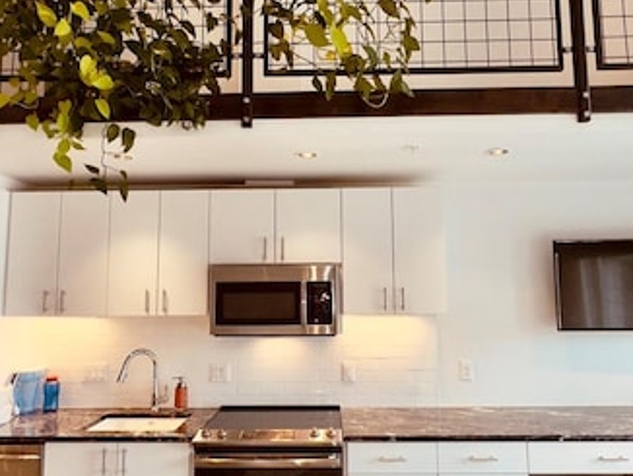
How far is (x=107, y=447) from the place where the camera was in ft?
9.45

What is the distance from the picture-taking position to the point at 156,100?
2.44m

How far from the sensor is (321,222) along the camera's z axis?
336 centimetres

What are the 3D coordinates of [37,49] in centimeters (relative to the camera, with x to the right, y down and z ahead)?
(-112, -75, 226)

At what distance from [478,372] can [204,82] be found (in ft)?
7.92

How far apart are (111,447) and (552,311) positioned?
8.93 feet

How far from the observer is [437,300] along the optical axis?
3295mm

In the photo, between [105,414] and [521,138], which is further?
[105,414]

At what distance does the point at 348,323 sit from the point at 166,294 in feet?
3.75

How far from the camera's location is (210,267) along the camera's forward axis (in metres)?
3.31

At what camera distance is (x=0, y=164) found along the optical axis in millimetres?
3075

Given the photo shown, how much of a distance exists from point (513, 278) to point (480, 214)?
0.46 meters

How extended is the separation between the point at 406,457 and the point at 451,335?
99 cm

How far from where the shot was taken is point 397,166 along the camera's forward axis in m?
3.27

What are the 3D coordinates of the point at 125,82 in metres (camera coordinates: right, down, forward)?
(-0.82, -0.66, 2.41)

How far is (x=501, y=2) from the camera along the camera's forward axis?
149 inches

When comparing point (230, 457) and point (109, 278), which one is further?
point (109, 278)

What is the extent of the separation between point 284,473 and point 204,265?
1252mm

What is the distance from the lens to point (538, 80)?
3.71m

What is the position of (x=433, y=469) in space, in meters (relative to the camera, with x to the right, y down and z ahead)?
(0.59, 1.16, 2.82)

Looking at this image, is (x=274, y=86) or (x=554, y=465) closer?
(x=554, y=465)
